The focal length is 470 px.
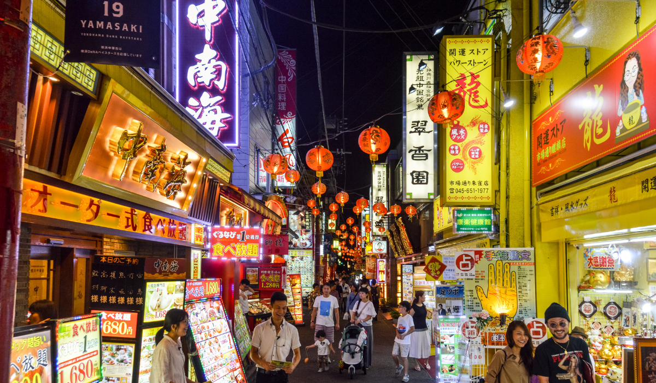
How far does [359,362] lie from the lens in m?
11.2

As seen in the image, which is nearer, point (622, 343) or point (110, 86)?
point (110, 86)

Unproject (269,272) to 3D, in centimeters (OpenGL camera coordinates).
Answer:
(-231, -322, -1856)

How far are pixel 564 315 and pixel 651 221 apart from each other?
1800 millimetres

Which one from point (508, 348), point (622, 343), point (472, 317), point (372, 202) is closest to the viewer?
point (508, 348)

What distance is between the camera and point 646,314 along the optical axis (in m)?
8.40

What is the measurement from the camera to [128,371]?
6.13 metres

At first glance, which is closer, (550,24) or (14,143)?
(14,143)

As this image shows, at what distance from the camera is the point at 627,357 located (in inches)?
215

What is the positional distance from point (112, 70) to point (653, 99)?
22.7ft

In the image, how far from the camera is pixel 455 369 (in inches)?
396

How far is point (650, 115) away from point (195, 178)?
26.8 feet

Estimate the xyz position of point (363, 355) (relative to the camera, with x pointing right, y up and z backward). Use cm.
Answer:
(86, -401, -1141)

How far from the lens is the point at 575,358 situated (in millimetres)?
5527

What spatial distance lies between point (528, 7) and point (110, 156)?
9766 millimetres

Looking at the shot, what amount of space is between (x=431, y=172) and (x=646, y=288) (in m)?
6.25

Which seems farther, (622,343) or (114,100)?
(622,343)

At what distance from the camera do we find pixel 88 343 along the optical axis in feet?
15.4

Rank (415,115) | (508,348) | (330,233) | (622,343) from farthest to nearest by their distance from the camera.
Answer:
(330,233)
(415,115)
(622,343)
(508,348)

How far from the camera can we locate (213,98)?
13.5 m

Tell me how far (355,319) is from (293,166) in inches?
527

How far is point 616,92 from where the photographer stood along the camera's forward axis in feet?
22.5

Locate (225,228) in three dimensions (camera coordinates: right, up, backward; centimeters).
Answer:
(-237, -85, -1080)
